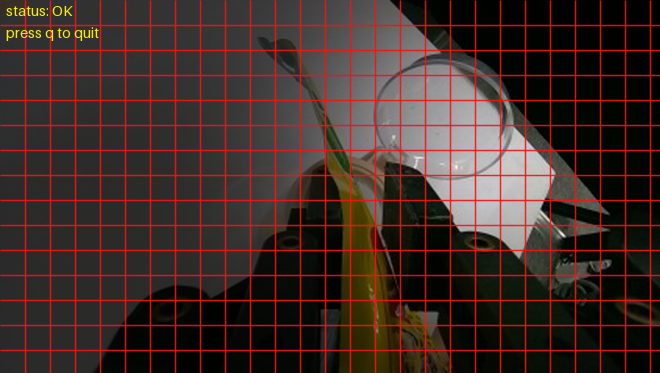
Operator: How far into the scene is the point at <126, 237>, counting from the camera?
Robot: Estimated at 24.8cm.
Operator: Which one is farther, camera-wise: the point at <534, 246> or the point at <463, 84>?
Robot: The point at <534, 246>, I'd say.
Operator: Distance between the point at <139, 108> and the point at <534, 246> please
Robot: Roughly 152.2cm in a straight line.
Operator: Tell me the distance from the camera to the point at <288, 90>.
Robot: About 33.8cm from the camera.
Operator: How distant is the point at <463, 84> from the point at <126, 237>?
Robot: That's roughly 25.0cm.
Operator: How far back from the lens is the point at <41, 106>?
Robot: 25.1cm from the camera.
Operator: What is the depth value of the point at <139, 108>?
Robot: Close to 27.7cm.
